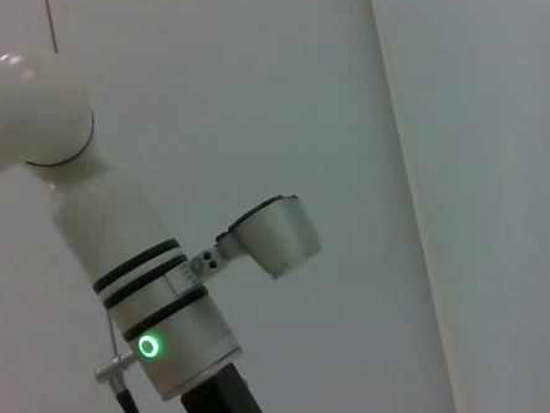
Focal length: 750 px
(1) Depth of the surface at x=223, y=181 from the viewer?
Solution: ~81.0 cm
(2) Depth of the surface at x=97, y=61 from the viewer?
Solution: ~78.0 cm
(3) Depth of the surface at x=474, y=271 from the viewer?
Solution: ~81.8 cm
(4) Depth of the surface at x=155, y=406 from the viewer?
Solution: ~76.3 cm
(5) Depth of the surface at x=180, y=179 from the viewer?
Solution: ~79.5 cm
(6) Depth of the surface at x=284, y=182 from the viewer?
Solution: ~83.5 cm
